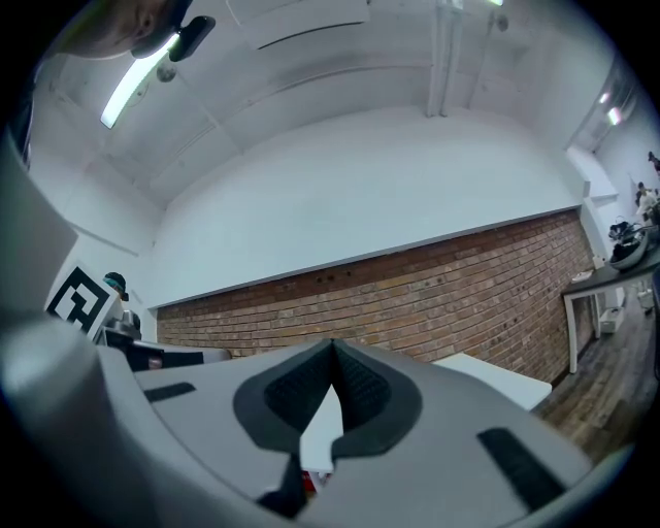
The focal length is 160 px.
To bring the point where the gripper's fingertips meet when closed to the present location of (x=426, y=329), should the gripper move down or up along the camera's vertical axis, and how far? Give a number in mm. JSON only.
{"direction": "down", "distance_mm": 318}

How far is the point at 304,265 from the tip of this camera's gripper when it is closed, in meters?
0.814

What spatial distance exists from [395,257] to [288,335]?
851mm

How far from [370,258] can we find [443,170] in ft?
2.907

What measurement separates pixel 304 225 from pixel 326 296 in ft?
1.577

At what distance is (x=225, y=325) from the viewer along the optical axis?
1061 mm

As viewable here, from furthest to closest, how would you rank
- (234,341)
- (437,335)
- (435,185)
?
(234,341) → (435,185) → (437,335)

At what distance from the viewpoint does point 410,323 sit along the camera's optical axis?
809 millimetres

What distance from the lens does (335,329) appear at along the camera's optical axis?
892 mm

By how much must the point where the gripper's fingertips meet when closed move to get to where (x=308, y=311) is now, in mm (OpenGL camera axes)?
(-140, -246, -852)

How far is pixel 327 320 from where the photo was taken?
3.016ft

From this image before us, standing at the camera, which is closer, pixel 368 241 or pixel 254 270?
pixel 368 241

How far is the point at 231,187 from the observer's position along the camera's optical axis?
1359mm

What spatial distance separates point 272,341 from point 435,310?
104.3 cm

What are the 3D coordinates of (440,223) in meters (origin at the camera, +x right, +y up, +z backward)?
(0.648, 0.248, -0.803)

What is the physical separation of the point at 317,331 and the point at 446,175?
1.402m

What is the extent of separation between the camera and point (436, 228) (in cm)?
80.0

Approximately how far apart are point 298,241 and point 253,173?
1.030m

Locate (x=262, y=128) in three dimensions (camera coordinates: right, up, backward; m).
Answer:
(-0.831, 1.633, -1.418)

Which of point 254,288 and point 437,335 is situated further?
point 254,288

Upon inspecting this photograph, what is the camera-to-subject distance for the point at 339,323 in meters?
0.898

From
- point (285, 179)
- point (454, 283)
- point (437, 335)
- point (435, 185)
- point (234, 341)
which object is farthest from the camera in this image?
point (285, 179)

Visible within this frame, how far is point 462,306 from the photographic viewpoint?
76.3cm

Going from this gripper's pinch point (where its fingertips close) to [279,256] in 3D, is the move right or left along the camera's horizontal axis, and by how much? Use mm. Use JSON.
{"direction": "left", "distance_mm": 324}

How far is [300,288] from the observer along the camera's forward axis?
1.021 metres

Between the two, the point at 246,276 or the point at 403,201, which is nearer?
the point at 403,201

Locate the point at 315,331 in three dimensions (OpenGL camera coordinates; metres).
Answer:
(-0.104, -0.411, -0.912)
